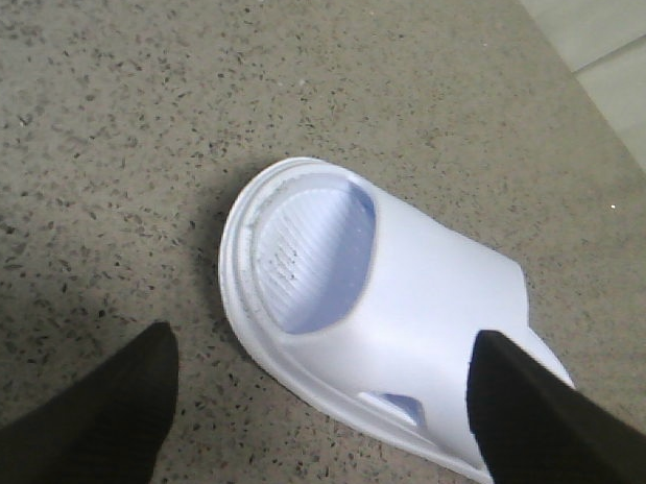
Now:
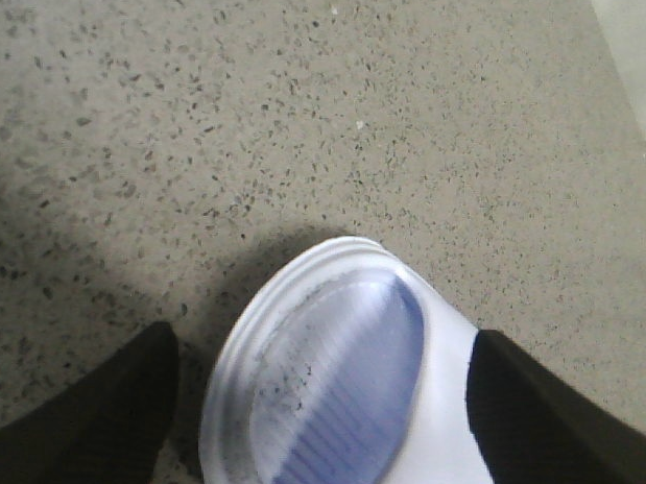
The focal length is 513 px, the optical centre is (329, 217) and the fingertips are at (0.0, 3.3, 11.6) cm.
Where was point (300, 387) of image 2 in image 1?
[290, 264]
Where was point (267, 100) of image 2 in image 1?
[221, 70]
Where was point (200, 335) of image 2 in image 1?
[209, 242]
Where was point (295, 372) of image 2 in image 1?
[284, 252]
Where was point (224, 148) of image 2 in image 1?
[196, 108]
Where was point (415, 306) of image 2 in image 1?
[370, 204]
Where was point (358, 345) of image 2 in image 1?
[331, 240]
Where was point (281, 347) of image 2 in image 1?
[266, 232]
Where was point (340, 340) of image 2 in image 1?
[315, 234]
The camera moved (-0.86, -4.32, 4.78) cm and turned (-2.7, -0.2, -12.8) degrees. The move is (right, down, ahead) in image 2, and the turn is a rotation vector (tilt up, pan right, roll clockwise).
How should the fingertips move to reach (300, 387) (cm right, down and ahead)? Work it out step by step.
In image 1: (290, 264)
Lens distortion: small
Without the rotation = (290, 264) rotated by (2.7, 0.2, 12.8) degrees = (285, 230)
Shift in y = 230 - 387 = -157 px
Pixels from centre = 230 - 217 = 13 px
Depth = (focal length * move down - pixels from centre * move ahead) / shift = (513 * (-4.32) - 13 * 4.78) / (-157) = (-2216.16 - 62.14) / (-157) = -2278.3 / (-157) = 14.5 cm
Right of the camera = (x - centre x) * depth / focal length = (300 - 329) * 14.5 / 513 = -0.8 cm
Down from the camera = (y - centre y) * depth / focal length = (387 - 217) * 14.5 / 513 = 4.8 cm
Offset = (right, down, depth) - fingertips = (-0.8, 4.8, 14.5) - (0.0, 3.3, 11.6) = (-0.8, 1.5, 2.9) cm
Between the fingers? no
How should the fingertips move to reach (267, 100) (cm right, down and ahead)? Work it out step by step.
In image 1: (221, 70)
Lens distortion: small
Without the rotation = (221, 70) rotated by (2.7, 0.2, 12.8) degrees = (260, 23)
Shift in y = 23 - 100 = -77 px
Pixels from centre = 23 - 217 = -194 px
Depth = (focal length * move down - pixels from centre * move ahead) / shift = (513 * (-4.32) - (-194) * 4.78) / (-77) = (-2216.16 - (-927.32)) / (-77) = -1288.84 / (-77) = 16.7 cm
Right of the camera = (x - centre x) * depth / focal length = (267 - 329) * 16.7 / 513 = -2.0 cm
Down from the camera = (y - centre y) * depth / focal length = (100 - 217) * 16.7 / 513 = -3.8 cm
Offset = (right, down, depth) - fingertips = (-2.0, -3.8, 16.7) - (0.0, 3.3, 11.6) = (-2.0, -7.1, 5.1) cm
Between the fingers? no
